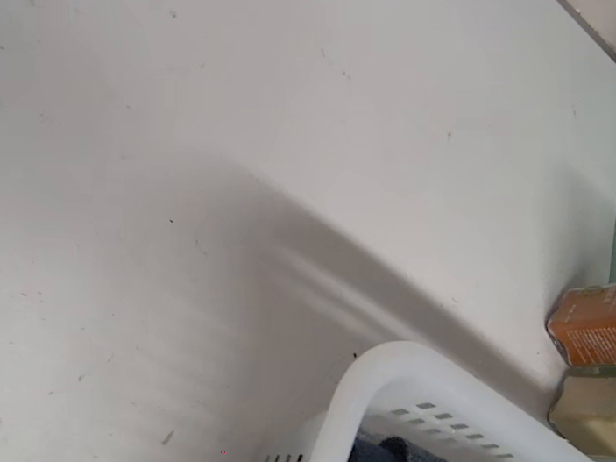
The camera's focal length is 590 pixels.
Q1. how far away is the spot at pixel 448,161 from the camera in this shot
Give it in centimetres. Round it. Answer in JSON.
A1. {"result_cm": 43}

Q2. between the spot at pixel 122,189 and the spot at pixel 413,294 which is further from camera
Answer in JSON.
A2. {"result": "spot at pixel 413,294"}

Q3. Estimate how far from the lens the spot at pixel 577,9 is. Give it in centimetres. Round it. Answer in JSON.
A3. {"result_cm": 60}

Q4. I want the one farther from the camera, the spot at pixel 550,201 or the spot at pixel 170,326. Answer in JSON.
A4. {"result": "spot at pixel 550,201"}

Q5. Find the depth of the spot at pixel 605,307. Give it in centimetres. Round it. Answer in JSON.
A5. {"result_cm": 43}

Q6. How far is the spot at pixel 122,189 located from the spot at pixel 577,9 (centimetres)? Round it. Answer in JSON.
A6. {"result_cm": 48}

Q7. Estimate the distance that separates the spot at pixel 413,294 and the spot at pixel 448,161. Give it in centimetres. Round it. Answer in JSON.
A7. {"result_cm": 9}

